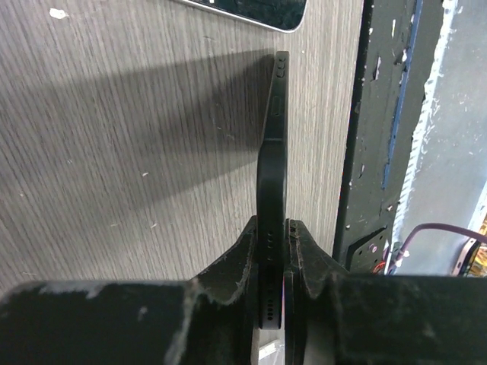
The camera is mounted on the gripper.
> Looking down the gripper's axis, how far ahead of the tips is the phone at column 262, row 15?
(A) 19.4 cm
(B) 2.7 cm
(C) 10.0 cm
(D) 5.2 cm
C
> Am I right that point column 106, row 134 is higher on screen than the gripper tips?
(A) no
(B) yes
B
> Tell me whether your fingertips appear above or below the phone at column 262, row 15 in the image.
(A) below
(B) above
A
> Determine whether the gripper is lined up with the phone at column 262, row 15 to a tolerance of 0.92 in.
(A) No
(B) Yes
A
